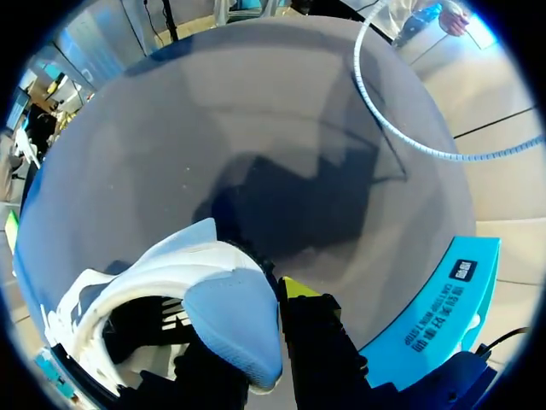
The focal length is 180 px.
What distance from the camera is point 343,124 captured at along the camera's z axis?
0.22 m

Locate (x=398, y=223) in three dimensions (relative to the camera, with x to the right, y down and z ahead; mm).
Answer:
(192, 21, 223)

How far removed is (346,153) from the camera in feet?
0.71

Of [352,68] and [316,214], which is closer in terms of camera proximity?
[316,214]

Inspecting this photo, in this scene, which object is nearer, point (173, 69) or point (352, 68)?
point (173, 69)

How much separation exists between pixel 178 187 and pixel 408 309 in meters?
0.40

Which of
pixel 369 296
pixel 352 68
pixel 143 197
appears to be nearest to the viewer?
pixel 143 197

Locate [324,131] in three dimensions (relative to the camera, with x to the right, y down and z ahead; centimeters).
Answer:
(6.9, -10.1, 21.3)

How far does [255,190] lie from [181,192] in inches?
3.30

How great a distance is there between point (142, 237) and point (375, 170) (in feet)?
1.04

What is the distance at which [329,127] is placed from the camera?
0.705 feet

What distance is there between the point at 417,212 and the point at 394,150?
111 millimetres

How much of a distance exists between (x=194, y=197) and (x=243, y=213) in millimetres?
58

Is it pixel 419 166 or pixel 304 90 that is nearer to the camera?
pixel 304 90

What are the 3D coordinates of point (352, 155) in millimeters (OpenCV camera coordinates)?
(109, -73, 217)

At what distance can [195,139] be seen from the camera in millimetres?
189

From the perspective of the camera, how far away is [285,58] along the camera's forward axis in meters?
0.21

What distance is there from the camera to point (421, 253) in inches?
9.08

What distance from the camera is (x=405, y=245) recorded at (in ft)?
0.73

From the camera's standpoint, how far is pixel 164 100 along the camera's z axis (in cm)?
18.4

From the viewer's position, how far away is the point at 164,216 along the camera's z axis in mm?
178

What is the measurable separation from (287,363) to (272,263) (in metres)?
0.16

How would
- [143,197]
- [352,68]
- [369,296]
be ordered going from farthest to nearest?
[352,68] > [369,296] > [143,197]
